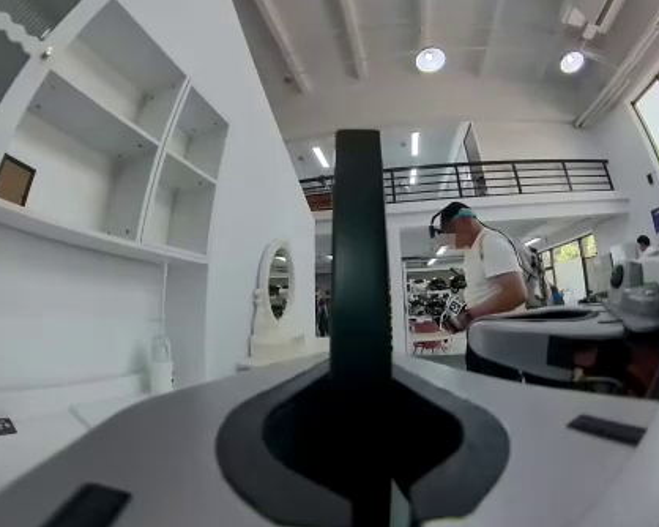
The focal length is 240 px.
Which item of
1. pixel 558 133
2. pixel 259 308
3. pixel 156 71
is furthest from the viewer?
pixel 558 133

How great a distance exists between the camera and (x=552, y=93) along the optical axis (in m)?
3.49

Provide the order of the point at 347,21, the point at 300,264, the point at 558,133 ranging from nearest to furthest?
the point at 300,264, the point at 347,21, the point at 558,133

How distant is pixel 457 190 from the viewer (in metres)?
4.04

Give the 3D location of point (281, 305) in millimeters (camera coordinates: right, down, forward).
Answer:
(-404, 354, 1997)

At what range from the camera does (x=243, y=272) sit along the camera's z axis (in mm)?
1460

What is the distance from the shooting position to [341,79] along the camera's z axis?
15.402ft

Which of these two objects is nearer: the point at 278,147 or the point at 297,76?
the point at 278,147

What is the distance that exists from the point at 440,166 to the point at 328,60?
340.1cm

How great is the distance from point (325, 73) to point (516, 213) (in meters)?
5.07

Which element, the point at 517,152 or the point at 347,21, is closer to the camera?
the point at 347,21

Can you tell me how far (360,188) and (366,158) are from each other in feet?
0.04

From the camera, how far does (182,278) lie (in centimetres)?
88.7

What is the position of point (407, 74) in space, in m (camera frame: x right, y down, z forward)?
(1.783, -4.419, 4.403)

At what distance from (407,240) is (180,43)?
181.71 inches

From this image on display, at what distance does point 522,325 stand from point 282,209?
203.5 cm

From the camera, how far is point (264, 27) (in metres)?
3.27

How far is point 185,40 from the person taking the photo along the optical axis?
0.81m

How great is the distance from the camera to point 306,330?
2.35 metres

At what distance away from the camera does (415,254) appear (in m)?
5.23

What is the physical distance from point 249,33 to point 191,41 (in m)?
4.16

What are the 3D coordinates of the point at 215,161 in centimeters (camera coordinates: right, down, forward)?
(-49.3, -42.2, 91.3)
